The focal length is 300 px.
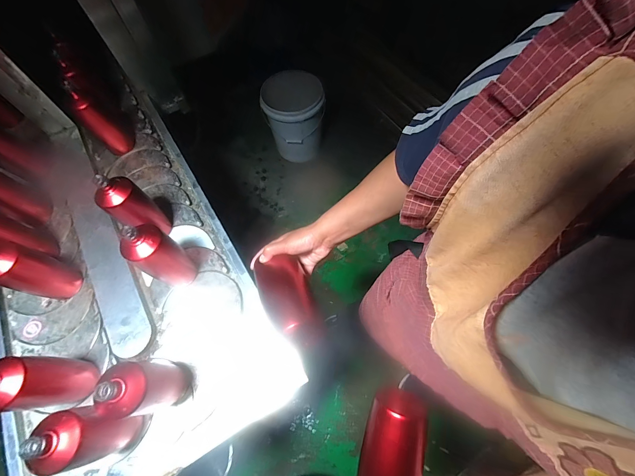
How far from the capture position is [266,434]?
1116mm

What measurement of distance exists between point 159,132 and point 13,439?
779mm

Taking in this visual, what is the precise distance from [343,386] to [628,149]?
1240 millimetres

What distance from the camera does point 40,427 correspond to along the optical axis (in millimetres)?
417

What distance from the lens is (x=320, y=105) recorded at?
4.530 feet

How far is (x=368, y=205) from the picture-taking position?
1.437 feet

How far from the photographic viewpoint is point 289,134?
148.7cm

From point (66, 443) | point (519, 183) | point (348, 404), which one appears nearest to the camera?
point (519, 183)

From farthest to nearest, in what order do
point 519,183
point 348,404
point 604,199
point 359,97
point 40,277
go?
point 359,97 > point 348,404 > point 40,277 > point 519,183 > point 604,199

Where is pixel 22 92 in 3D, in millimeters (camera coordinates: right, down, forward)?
(-778, -385, 782)

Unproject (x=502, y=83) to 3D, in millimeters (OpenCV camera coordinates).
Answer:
(89, -75, 143)

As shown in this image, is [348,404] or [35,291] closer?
[35,291]

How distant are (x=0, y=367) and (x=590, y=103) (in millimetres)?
744

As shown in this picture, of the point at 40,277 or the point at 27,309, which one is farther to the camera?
the point at 27,309

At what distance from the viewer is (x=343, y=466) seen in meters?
1.08

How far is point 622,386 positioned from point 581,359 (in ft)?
0.07

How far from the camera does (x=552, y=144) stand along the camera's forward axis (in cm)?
14.7

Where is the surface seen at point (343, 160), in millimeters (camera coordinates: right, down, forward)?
(138, -407, 1542)

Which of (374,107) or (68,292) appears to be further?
(374,107)

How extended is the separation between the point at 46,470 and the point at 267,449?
2.798 ft

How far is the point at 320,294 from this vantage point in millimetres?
1338

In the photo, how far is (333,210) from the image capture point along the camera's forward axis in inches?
18.46

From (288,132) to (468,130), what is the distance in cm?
139.8
